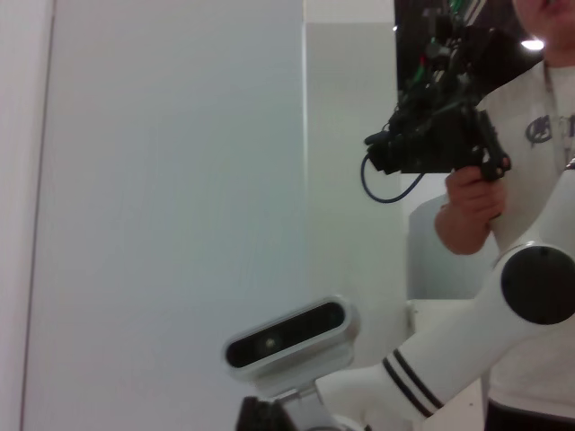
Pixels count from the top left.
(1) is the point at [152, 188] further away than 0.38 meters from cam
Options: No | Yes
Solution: Yes
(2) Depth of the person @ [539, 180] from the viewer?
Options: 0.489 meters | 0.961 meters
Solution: 0.961 meters
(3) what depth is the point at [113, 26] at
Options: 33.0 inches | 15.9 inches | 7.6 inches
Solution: 33.0 inches
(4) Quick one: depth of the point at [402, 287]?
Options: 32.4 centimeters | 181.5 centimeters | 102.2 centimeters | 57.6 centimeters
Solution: 181.5 centimeters
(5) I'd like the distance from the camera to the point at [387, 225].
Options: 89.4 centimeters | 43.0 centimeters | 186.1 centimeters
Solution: 186.1 centimeters
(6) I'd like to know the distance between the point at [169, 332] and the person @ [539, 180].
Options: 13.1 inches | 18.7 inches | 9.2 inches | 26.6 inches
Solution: 26.6 inches
